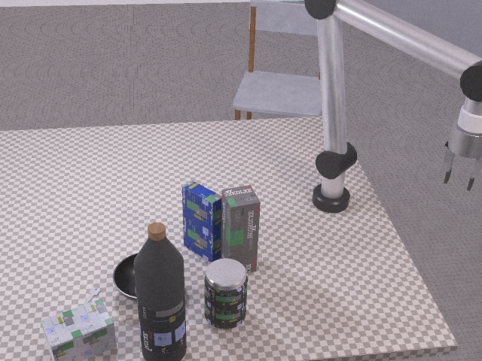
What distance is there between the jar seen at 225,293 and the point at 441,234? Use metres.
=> 2.03 m
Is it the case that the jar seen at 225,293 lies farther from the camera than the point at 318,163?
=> no
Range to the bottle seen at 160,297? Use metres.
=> 1.07 m
